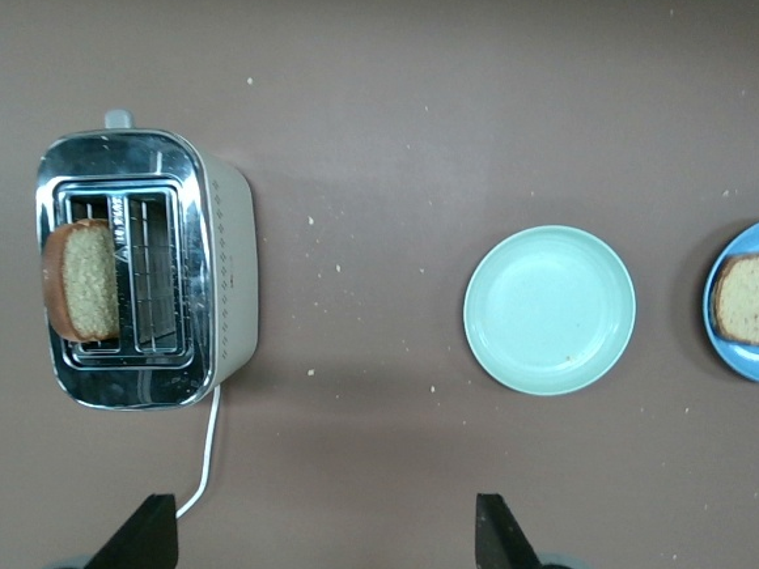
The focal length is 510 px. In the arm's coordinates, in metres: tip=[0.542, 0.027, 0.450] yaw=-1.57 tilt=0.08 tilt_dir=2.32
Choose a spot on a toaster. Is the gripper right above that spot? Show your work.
Toaster: at (148, 267)
Where the gripper would land: (373, 310)
Gap right in the picture ≈ -0.202 m
Gap up in the picture ≈ 0.065 m
Picture right, in the arm's axes = (cos(yaw), sin(yaw)) = (cos(-1.57), sin(-1.57)) = (0.001, -1.000)
Picture up, in the arm's axes = (-sin(yaw), cos(yaw)) = (1.000, 0.001)
Move = gap right * picture right + gap up * picture up = -0.202 * (0.001, -1.000) + 0.065 * (1.000, 0.001) = (0.065, 0.202) m
New position = tip + move = (0.542, 0.027) + (0.065, 0.202) = (0.607, 0.229) m
Length of the move = sqrt(0.065^2 + 0.202^2) = 0.212 m
Lined up (within 0.02 m)? 0.212 >= 0.02, so no
